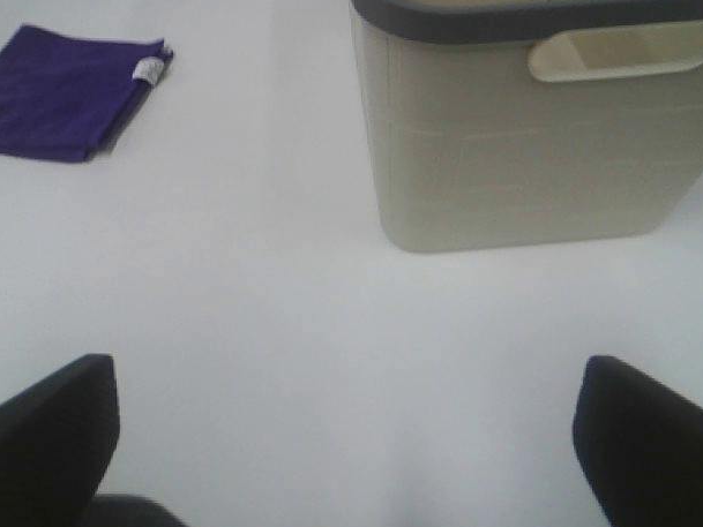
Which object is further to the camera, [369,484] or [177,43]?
[177,43]

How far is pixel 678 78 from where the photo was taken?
0.304 metres

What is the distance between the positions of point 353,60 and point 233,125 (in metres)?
0.148

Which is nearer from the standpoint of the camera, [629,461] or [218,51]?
[629,461]

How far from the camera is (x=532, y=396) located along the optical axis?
14.84 inches

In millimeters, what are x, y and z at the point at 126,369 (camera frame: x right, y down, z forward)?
(-150, 71, 389)

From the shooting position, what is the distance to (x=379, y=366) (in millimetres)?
389

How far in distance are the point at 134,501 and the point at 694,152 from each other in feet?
1.312

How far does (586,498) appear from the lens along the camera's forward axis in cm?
34.2

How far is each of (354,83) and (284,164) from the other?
12.7 cm

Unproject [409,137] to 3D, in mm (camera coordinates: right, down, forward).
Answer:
(33, -73, 333)

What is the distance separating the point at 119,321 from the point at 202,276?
65 mm

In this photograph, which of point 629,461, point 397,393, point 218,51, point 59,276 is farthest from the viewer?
point 218,51

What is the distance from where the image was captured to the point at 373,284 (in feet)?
1.399

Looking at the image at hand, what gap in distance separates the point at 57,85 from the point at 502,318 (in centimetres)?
46.3

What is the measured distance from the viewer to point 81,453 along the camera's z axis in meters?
0.105

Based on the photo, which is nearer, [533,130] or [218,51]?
[533,130]

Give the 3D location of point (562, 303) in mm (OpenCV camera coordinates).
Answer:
(151, 29, 417)

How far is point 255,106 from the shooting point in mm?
545

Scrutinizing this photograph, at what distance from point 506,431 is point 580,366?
0.071 m

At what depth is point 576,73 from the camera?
0.296 metres

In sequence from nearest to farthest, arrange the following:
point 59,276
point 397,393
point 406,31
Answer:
point 406,31 → point 397,393 → point 59,276

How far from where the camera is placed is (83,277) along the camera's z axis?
16.98 inches
